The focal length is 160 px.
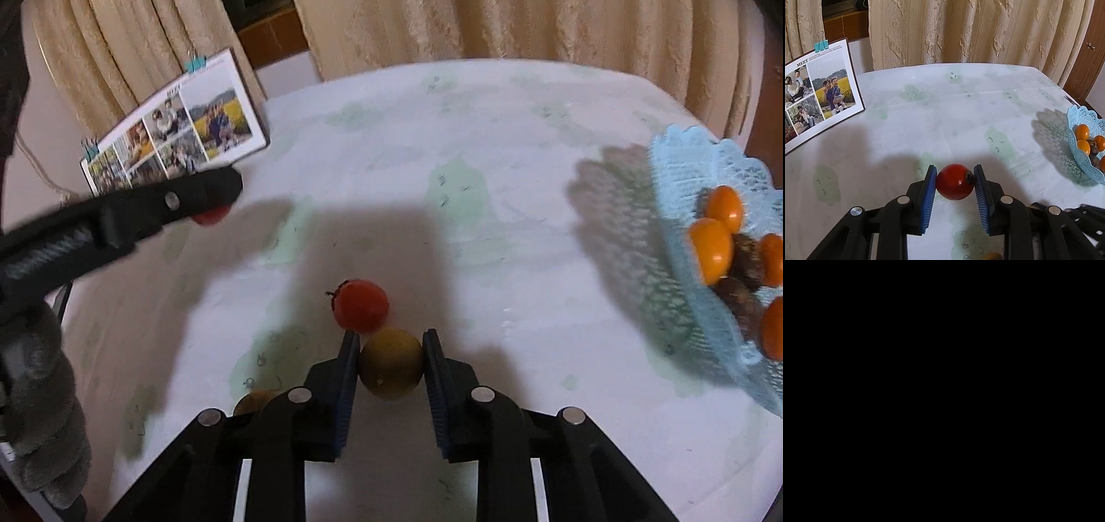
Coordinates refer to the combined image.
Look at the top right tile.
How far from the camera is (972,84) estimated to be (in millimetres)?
369

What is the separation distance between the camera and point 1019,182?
0.661 feet

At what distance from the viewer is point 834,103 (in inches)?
9.16

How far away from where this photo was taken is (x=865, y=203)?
0.544 feet

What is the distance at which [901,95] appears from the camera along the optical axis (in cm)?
31.6

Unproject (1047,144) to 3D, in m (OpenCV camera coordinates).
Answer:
(0.191, 0.027, 0.256)

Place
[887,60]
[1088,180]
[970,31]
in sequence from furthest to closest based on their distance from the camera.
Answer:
[887,60], [970,31], [1088,180]

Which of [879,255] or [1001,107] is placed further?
[1001,107]

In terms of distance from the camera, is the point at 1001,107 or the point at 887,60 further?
the point at 887,60

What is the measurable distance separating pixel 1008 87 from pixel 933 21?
1.020 ft

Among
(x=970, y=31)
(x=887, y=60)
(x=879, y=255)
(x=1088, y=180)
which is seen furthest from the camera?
(x=887, y=60)

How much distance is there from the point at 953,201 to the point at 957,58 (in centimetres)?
53.9

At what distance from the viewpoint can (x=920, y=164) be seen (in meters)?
0.214

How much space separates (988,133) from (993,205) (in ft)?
0.647

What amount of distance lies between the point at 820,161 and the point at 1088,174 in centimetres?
44.0

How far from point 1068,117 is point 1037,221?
28.5cm

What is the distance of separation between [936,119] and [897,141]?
0.078 m

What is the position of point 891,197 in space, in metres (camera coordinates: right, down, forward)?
(-0.067, 0.082, 0.177)

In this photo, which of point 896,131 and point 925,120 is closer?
point 896,131

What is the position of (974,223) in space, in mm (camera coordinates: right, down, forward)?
(33, 110, 162)

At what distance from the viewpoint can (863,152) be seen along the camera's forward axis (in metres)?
0.217

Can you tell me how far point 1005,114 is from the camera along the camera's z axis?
0.304m

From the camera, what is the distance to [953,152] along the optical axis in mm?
232
